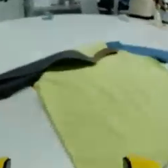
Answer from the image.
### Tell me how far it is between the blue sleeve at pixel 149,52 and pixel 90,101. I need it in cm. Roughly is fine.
About 35 centimeters apart.

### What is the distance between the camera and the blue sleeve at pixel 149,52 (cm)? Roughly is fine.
I'd say 48 centimeters.

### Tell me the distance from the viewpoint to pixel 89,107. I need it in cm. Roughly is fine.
23 centimeters.

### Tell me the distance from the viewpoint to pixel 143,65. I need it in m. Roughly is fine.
0.38 meters.

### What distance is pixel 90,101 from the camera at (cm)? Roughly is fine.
About 24 centimeters.

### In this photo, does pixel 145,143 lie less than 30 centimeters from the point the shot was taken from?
Yes.

